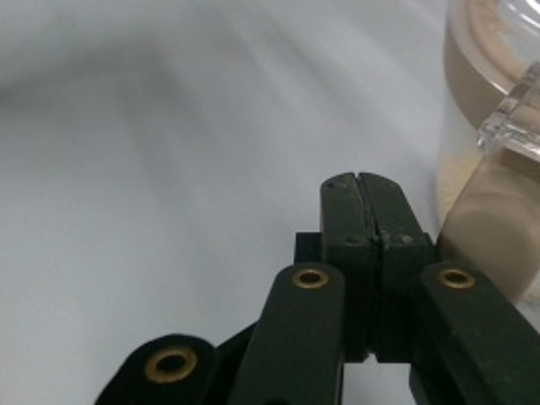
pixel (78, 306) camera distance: 19.4 centimetres
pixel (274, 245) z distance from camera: 17.9 centimetres
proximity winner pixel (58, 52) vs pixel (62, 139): pixel (62, 139)
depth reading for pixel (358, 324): 7.6 centimetres
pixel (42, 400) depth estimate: 17.8 centimetres
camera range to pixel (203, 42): 25.6 centimetres
